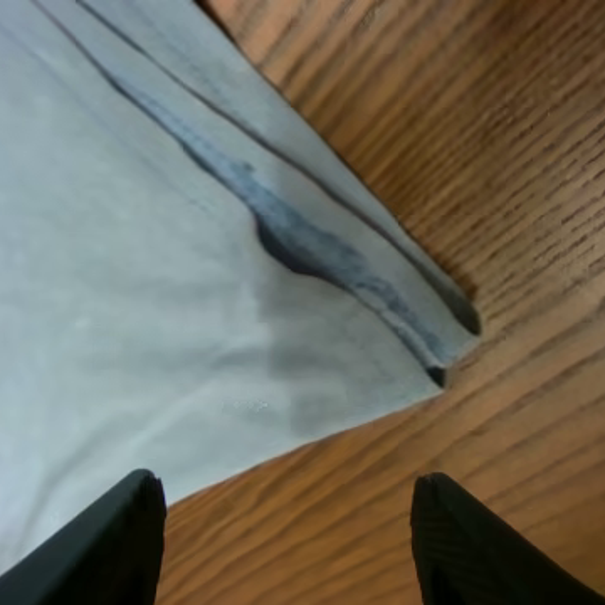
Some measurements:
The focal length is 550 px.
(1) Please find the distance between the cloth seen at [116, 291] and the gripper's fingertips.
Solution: 80 millimetres
